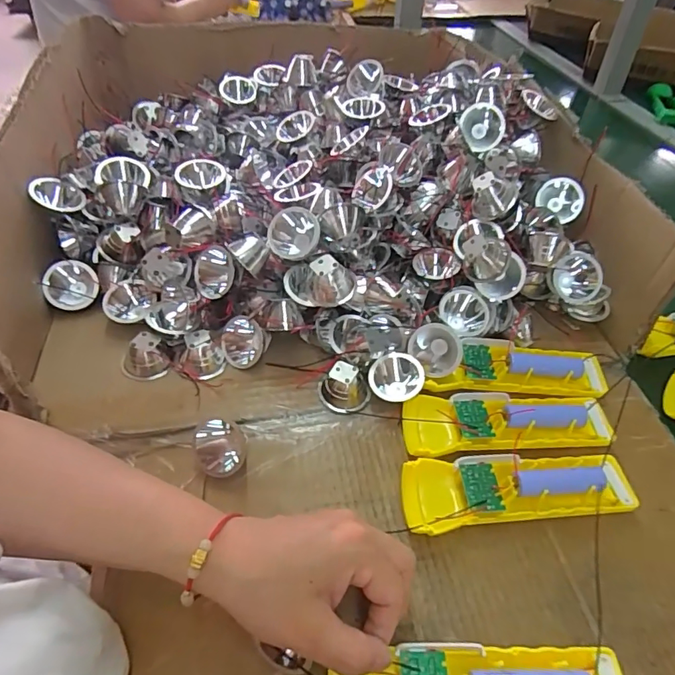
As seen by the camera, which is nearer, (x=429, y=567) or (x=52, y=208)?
(x=429, y=567)

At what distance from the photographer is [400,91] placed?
514 millimetres

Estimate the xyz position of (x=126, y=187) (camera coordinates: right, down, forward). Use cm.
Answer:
(-17.2, -12.3, 41.7)

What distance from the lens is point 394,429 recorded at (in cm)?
38.8

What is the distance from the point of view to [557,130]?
1.530 feet

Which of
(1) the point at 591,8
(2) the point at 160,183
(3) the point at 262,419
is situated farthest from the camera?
(1) the point at 591,8

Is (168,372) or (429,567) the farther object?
(168,372)

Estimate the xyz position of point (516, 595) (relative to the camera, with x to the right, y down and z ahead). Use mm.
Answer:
(114, 164, 304)

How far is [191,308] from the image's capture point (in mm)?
406

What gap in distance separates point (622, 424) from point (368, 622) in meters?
0.256

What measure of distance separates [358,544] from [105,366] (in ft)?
0.875

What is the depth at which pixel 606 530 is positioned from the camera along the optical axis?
32.8 cm

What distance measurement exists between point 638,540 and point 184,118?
0.582 metres

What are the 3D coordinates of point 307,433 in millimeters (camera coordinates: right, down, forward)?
(-22, 76, 388)

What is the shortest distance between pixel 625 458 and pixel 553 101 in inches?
13.82

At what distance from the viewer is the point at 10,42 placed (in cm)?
180.4

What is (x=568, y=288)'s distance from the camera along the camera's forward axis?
1.449 ft

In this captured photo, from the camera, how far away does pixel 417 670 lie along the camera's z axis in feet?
0.847

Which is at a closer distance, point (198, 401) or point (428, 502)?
point (428, 502)

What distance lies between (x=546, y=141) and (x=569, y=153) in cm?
2.7

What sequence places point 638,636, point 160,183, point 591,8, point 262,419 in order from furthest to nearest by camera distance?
point 591,8
point 160,183
point 262,419
point 638,636

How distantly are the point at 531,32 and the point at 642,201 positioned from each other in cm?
83.1

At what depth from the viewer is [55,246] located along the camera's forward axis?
1.467ft
